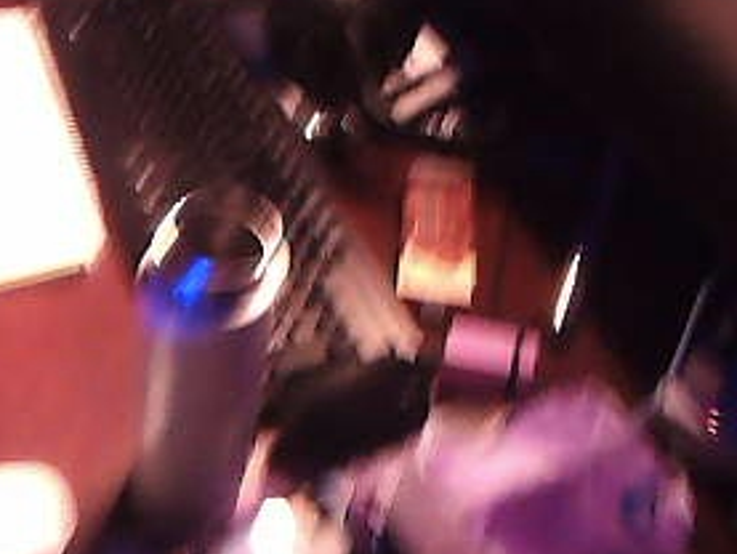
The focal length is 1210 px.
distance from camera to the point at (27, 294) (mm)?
783mm.

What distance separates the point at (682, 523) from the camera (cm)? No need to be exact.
66cm.

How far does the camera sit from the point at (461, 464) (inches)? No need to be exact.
25in.

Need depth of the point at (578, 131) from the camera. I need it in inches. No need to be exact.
38in.

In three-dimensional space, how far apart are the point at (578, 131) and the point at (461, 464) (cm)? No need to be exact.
42cm.

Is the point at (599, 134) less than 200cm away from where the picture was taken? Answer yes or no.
Yes.

